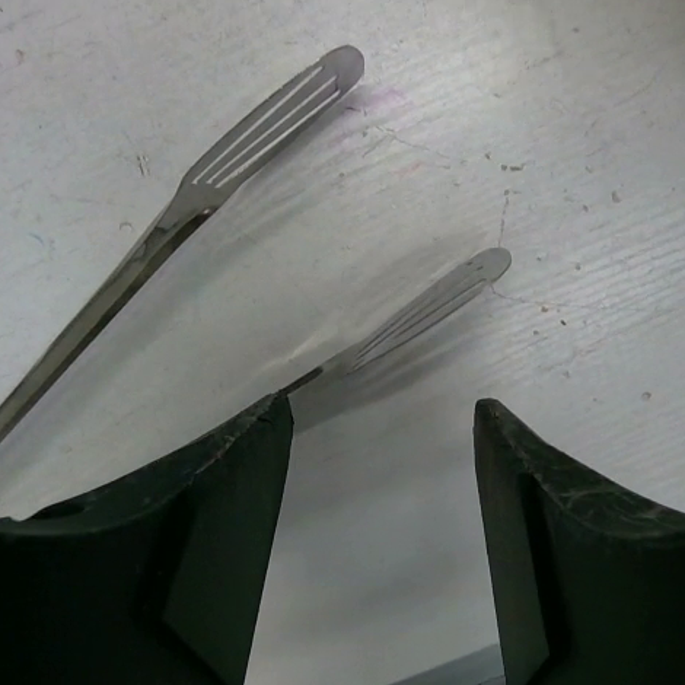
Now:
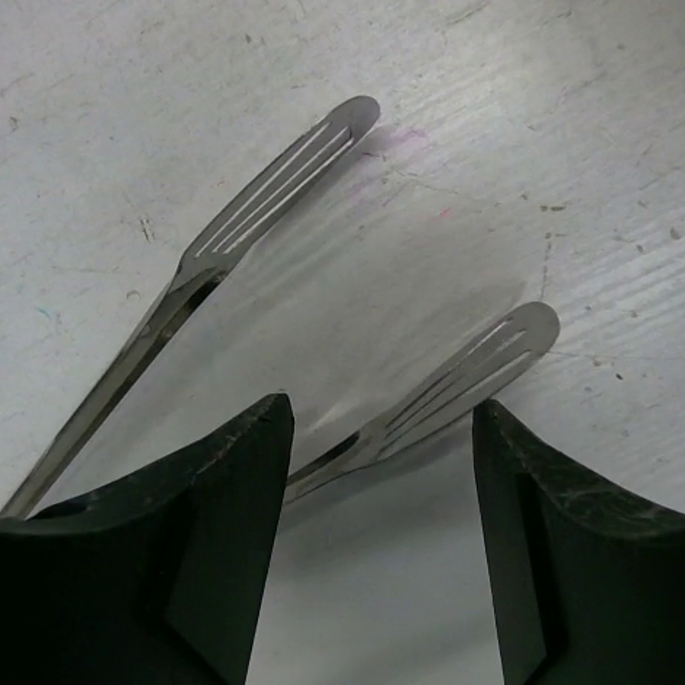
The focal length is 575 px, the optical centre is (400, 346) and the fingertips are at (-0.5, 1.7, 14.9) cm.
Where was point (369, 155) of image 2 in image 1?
[352, 109]
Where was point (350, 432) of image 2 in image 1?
[323, 361]
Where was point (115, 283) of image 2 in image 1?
[109, 214]
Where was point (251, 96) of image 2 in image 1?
[248, 49]
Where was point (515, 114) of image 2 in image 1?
[483, 82]
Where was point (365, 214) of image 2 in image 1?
[345, 164]
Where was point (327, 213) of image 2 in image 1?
[311, 160]
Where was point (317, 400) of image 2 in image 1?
[294, 332]
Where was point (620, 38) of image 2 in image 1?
[575, 22]
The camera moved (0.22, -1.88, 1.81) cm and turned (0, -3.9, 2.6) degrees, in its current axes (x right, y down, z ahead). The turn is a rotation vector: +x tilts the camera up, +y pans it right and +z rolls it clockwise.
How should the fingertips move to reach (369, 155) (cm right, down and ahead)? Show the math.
In image 1: (352, 109)
Lens distortion: small
With the camera's turn undone = (352, 109) rotated by (0, 3.9, -2.6) degrees = (381, 111)
Disparity in y = 111 − 155 = -44 px
Pixels from centre = 111 − 346 = -235 px
Depth = (focal length × move down − pixels from centre × move ahead) / disparity = (575 × (-1.88) − (-235) × 1.81) / (-44) = (-1081 − (-425.35)) / (-44) = -655.65 / (-44) = 14.9 cm
Right of the camera = (x − centre x) × depth / focal length = (369 − 400) × 14.9 / 575 = -0.8 cm
Down from the camera = (y − centre y) × depth / focal length = (155 − 346) × 14.9 / 575 = -4.9 cm
Offset = (right, down, depth) − fingertips = (-0.8, -4.9, 14.9) − (-0.5, 1.7, 14.9) = (-0.3, -6.6, 0.0) cm
Would the fingertips close on that exact spot? no
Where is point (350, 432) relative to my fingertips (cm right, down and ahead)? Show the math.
In image 1: (323, 361)
Lens distortion: small
With the camera's turn undone = (323, 361) rotated by (0, 3.9, -2.6) degrees = (363, 363)
Disparity in y = 363 − 432 = -69 px
Pixels from centre = 363 − 346 = 17 px
Depth = (focal length × move down − pixels from centre × move ahead) / disparity = (575 × (-1.88) − 17 × 1.81) / (-69) = (-1081 − 30.77) / (-69) = -1111.77 / (-69) = 16.1 cm
Right of the camera = (x − centre x) × depth / focal length = (350 − 400) × 16.1 / 575 = -1.4 cm
Down from the camera = (y − centre y) × depth / focal length = (432 − 346) × 16.1 / 575 = 2.4 cm
Offset = (right, down, depth) − fingertips = (-1.4, 2.4, 16.1) − (-0.5, 1.7, 14.9) = (-0.9, 0.7, 1.2) cm
Would the fingertips close on that exact spot? maybe
